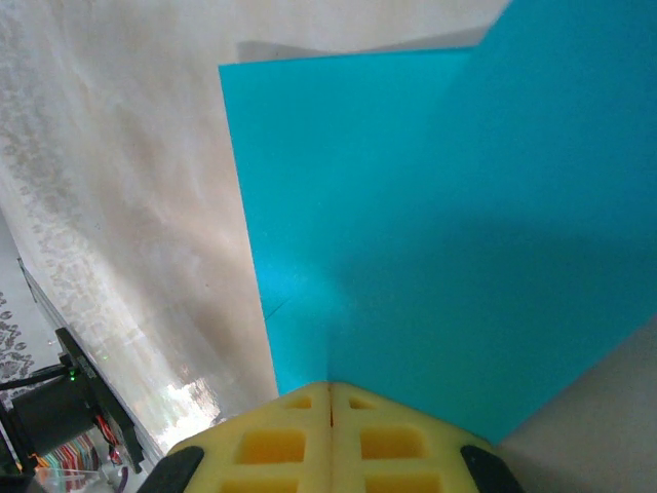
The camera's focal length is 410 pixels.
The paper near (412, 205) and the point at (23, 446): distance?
448 millimeters

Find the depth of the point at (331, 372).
91 millimeters

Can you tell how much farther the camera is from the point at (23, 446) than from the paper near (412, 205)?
294 millimeters

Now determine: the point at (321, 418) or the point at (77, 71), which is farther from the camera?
the point at (77, 71)

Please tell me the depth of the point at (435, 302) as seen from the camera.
66 millimeters

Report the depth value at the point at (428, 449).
64 millimeters

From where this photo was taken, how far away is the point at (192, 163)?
105 millimeters

